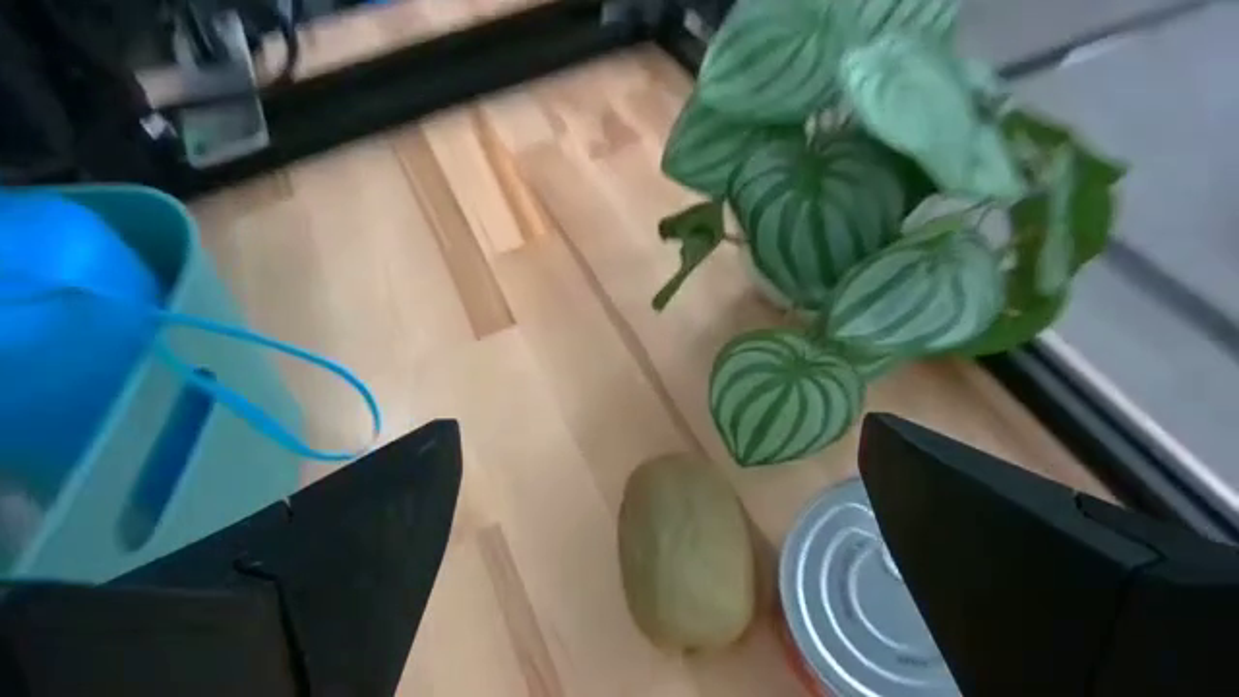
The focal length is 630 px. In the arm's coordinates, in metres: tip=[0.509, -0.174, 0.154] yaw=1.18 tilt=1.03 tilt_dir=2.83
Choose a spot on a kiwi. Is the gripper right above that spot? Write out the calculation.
Kiwi: at (686, 548)
Spot straight below the gripper: (696, 633)
Offset right in the image ≈ -0.002 m
Offset up in the image ≈ 0.024 m
Image right, in the arm's axes = (cos(yaw), sin(yaw)) = (cos(1.18), sin(1.18)) = (0.381, 0.925)
Image up, in the arm's axes = (-sin(yaw), cos(yaw)) = (-0.925, 0.381)
Move = offset right · image right + offset up · image up = -0.002 · (0.381, 0.925) + 0.024 · (-0.925, 0.381) = (-0.023, 0.007) m
New position = tip + move = (0.509, -0.174) + (-0.023, 0.007) = (0.486, -0.167) m
Distance to move = √((-0.023)² + 0.007²) = 0.024 m
Lined up (within 0.02 m)? 0.024 ≥ 0.02, so no
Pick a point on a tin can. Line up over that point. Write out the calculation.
Tin can: at (874, 601)
Spot straight below the gripper: (696, 633)
Offset right in the image ≈ 0.060 m
Offset up in the image ≈ 0.010 m
Image right, in the arm's axes = (cos(yaw), sin(yaw)) = (cos(1.18), sin(1.18)) = (0.381, 0.925)
Image up, in the arm's axes = (-sin(yaw), cos(yaw)) = (-0.925, 0.381)
Move = offset right · image right + offset up · image up = 0.060 · (0.381, 0.925) + 0.010 · (-0.925, 0.381) = (0.014, 0.059) m
New position = tip + move = (0.509, -0.174) + (0.014, 0.059) = (0.523, -0.115) m
Distance to move = √(0.014² + 0.059²) = 0.061 m
Lined up already (within 0.02 m)? 0.061 ≥ 0.02, so no
